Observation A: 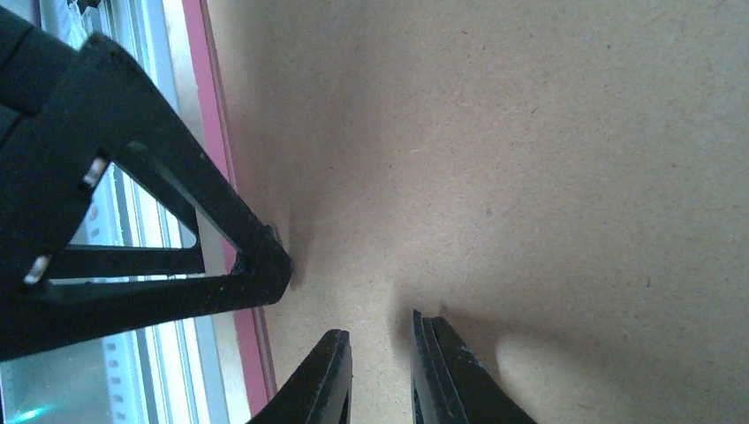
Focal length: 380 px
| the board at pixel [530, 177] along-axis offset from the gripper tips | 1 cm |
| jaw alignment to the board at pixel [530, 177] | 3 cm right, then 4 cm up |
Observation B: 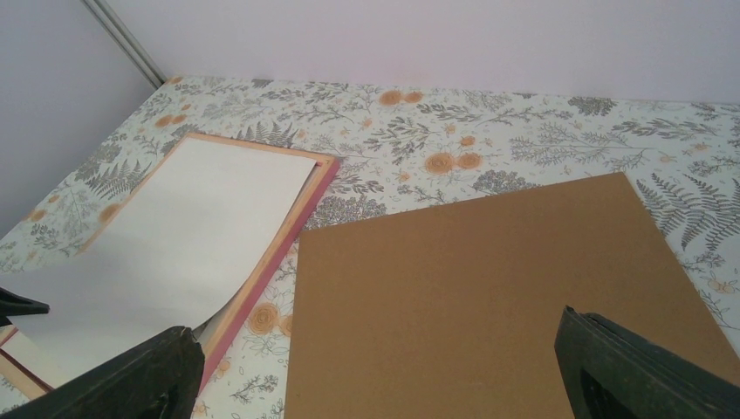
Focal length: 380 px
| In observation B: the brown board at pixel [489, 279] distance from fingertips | 33 cm |
